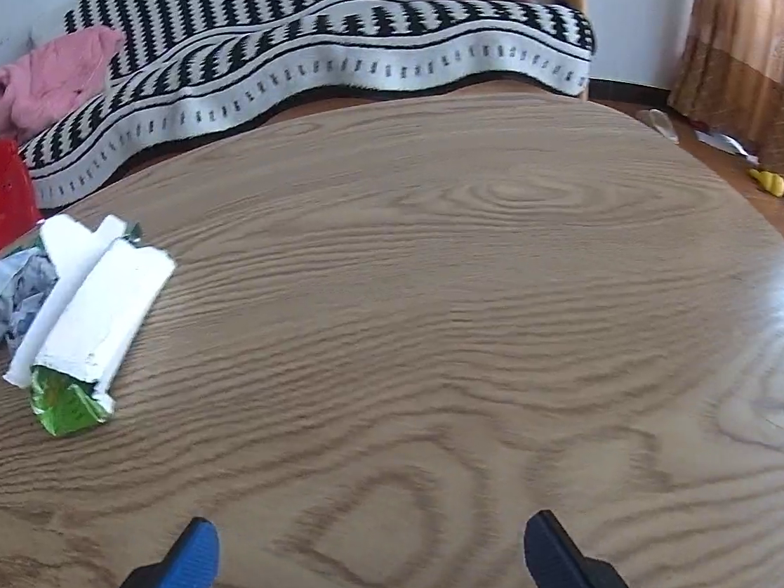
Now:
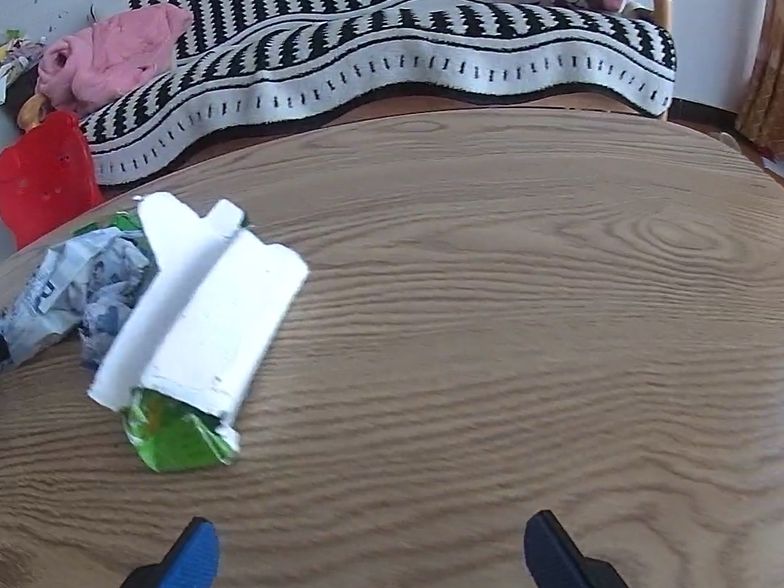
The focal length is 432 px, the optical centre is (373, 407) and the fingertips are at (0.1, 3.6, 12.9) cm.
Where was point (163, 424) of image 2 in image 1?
[59, 397]
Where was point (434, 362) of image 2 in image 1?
[262, 326]
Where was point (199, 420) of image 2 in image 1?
[79, 388]
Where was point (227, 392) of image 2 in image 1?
[98, 364]
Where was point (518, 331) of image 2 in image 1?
[335, 291]
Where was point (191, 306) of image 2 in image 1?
[73, 302]
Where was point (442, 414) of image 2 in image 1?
[260, 365]
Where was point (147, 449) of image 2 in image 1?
[47, 417]
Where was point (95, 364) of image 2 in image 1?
[12, 357]
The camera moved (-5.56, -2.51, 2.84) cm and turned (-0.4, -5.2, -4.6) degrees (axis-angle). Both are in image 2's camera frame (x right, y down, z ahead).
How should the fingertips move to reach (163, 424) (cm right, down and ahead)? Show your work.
Match in image 1: (59, 397)
Lens distortion: too large to triangulate
Estimated depth ≈ 15.1 cm
Right of the camera ≈ -8.0 cm
Down from the camera ≈ 0.6 cm
Offset = (right, down, depth) − fingertips = (-8.0, 0.6, 15.1) − (0.1, 3.6, 12.9) = (-8.1, -3.0, 2.2) cm
If I closed now, would that point be between the fingertips? no
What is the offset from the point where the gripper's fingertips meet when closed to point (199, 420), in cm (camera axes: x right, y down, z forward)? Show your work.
Match in image 1: (79, 388)
Lens distortion: too large to triangulate
Estimated depth ≈ 15.0 cm
Right of the camera ≈ -6.4 cm
Down from the camera ≈ 0.5 cm
Offset = (right, down, depth) − fingertips = (-6.4, 0.5, 15.0) − (0.1, 3.6, 12.9) = (-6.5, -3.1, 2.1) cm
If I closed now, would that point be between the fingertips? no
